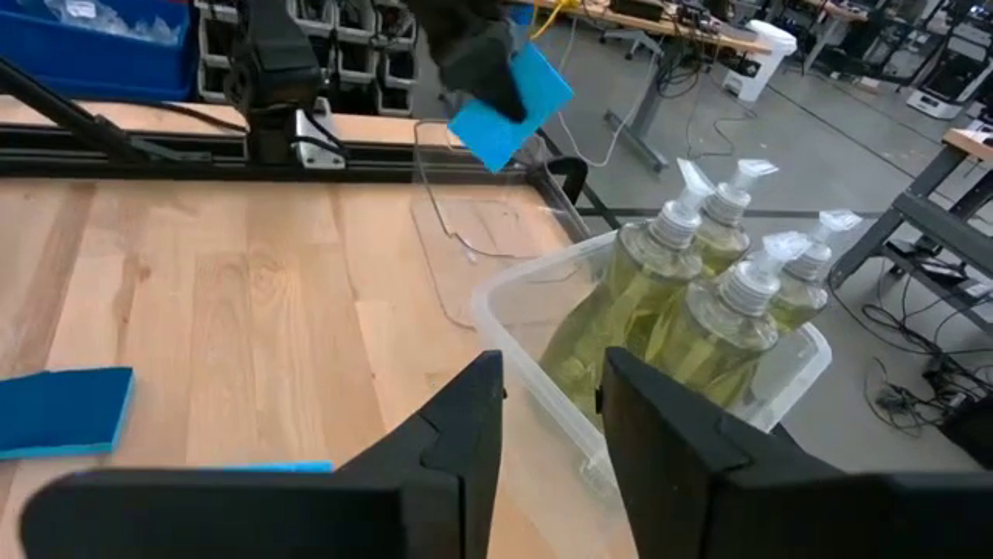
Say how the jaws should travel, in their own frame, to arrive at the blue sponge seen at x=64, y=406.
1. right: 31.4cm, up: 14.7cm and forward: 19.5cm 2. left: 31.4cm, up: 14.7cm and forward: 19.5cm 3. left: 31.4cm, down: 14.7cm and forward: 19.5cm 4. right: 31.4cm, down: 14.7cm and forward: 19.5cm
3
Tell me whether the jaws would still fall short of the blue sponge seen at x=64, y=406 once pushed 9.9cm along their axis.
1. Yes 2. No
1
